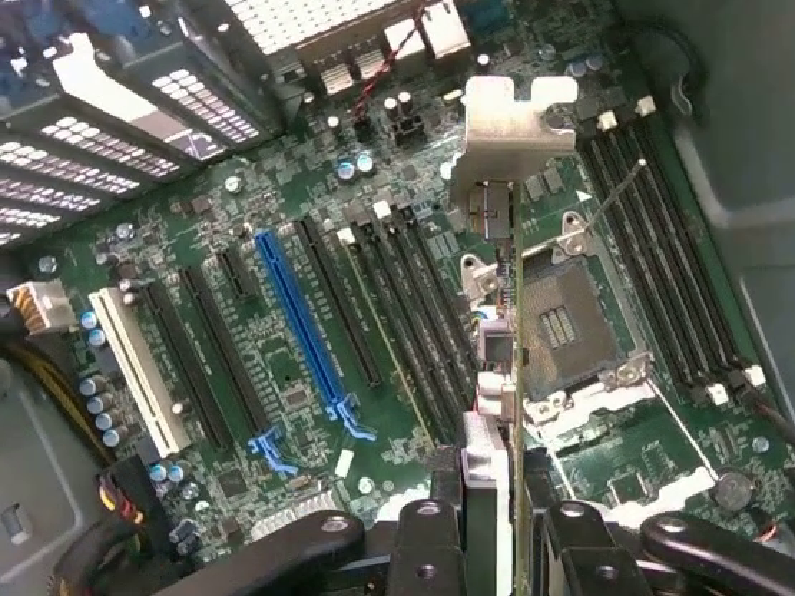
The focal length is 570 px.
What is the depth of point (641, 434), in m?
0.289
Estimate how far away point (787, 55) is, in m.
0.192
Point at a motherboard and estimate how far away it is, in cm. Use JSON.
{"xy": [281, 307], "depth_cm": 28.1}
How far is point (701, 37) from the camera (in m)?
0.235
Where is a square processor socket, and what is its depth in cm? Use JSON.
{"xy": [567, 335], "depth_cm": 28.5}
